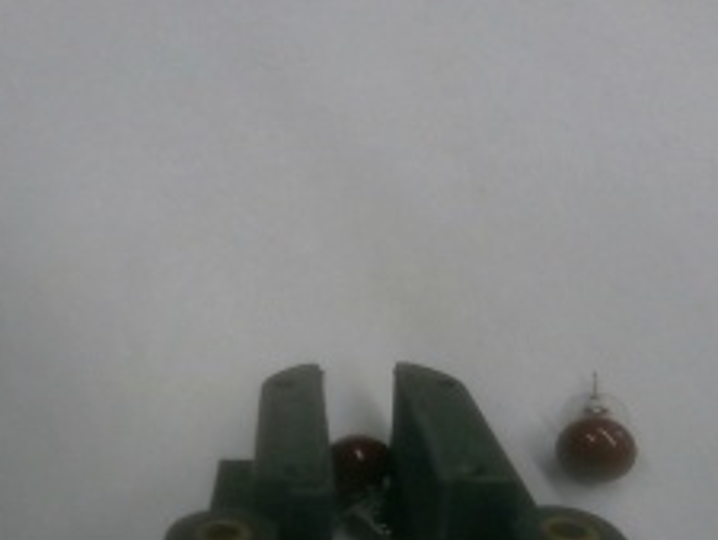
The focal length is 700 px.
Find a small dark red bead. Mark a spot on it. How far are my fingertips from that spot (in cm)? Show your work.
Where the fingertips would meet: at (350, 417), depth ≈ 11.2 cm
Small dark red bead: at (595, 448), depth ≈ 10.8 cm
Forward = object depth - fingertip depth = 10.8 - 11.2 = -0.4 cm
Right of the fingertips ≈ 3.8 cm
Down from the fingertips ≈ 0.5 cm
Straight-line distance = sqrt(forward^2 + right^2 + down^2) = sqrt((-0.4)^2 + 3.8^2 + 0.5^2) = 3.9 cm
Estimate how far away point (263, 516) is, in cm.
7.0
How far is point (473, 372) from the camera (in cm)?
12.3
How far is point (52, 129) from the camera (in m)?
0.159
